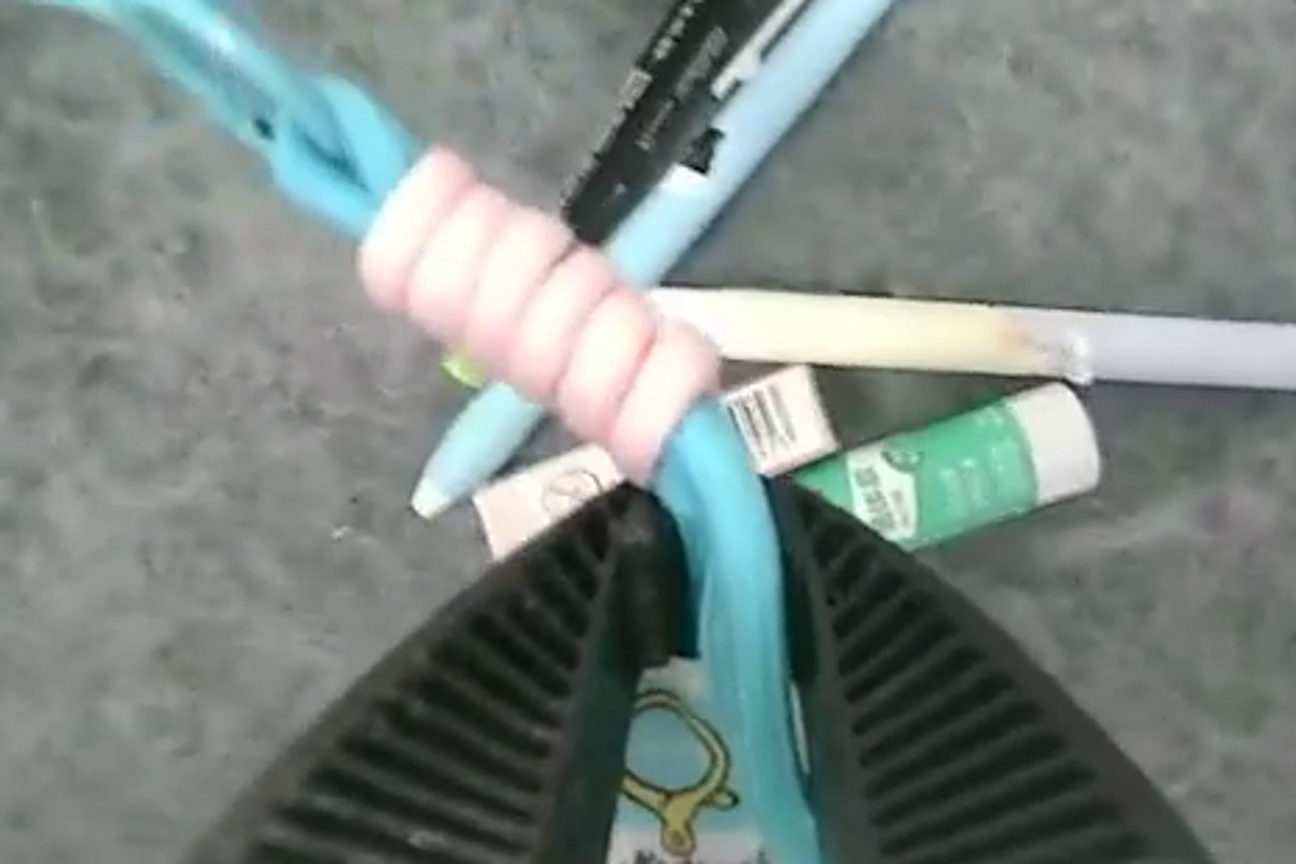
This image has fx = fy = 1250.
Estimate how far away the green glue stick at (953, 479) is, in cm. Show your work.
True size ≈ 1.9 cm
Endpoints: (935, 425), (970, 530)
Size in pixels = √((970 − 935)² + (530 − 425)²) = 111 px
Depth = focal length × true size ÷ size in pixels = 1250 × 1.9 ÷ 111 = 21.4 cm
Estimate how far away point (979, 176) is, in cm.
23.0
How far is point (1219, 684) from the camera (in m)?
0.24
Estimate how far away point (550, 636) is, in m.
0.11
